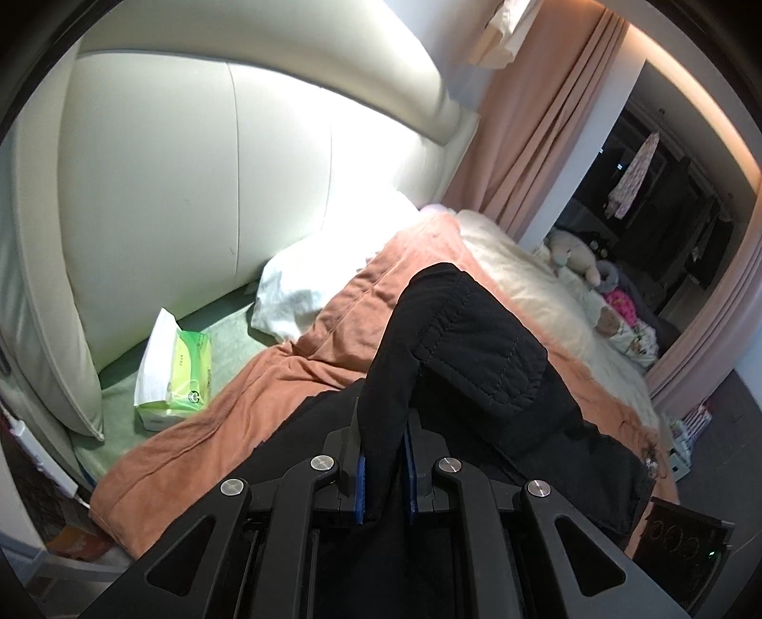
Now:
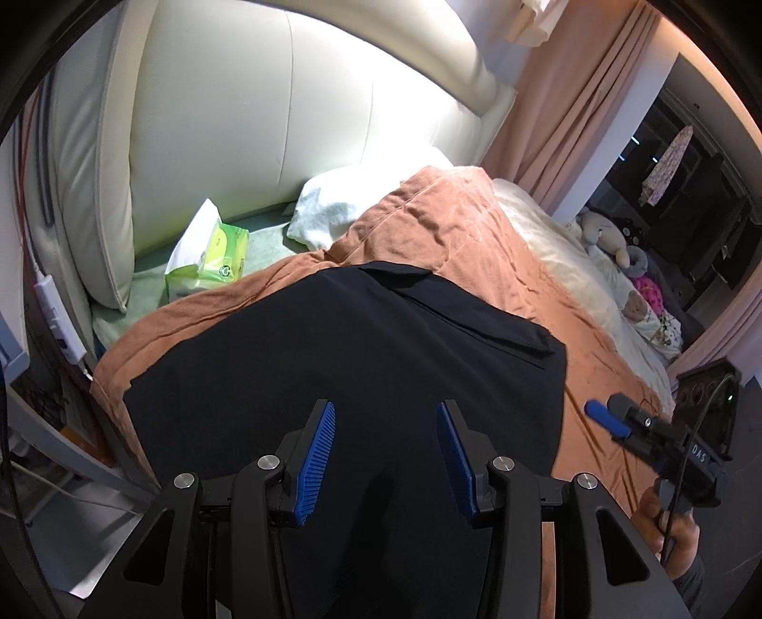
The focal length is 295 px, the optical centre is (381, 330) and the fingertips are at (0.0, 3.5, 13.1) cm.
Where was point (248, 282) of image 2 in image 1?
[219, 404]
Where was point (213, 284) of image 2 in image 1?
[184, 413]
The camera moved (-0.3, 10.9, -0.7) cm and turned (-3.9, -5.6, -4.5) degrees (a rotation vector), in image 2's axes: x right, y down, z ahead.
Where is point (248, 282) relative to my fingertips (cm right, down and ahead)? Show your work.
Match in image 1: (219, 404)
Lens distortion: too large to triangulate
Depth: about 32.6 cm
Right of the camera: about -16.0 cm
Down from the camera: about -5.8 cm
From the fingertips = (right, down, depth) - fingertips = (-16.0, -5.8, 32.6) - (0.0, 3.5, 13.1) = (-16.0, -9.3, 19.5) cm
Between the fingers? no
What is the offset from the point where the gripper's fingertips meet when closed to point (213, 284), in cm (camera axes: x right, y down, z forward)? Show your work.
Match in image 1: (184, 413)
Lens distortion: too large to triangulate
Depth: about 29.2 cm
Right of the camera: about -19.1 cm
Down from the camera: about -5.2 cm
From the fingertips = (right, down, depth) - fingertips = (-19.1, -5.2, 29.2) - (0.0, 3.5, 13.1) = (-19.1, -8.7, 16.1) cm
Between the fingers? no
